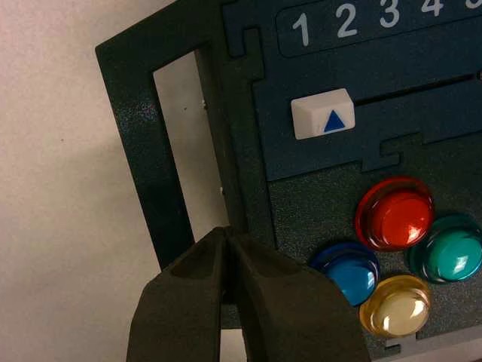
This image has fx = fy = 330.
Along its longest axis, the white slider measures 2 cm.
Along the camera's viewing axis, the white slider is 11 cm out.
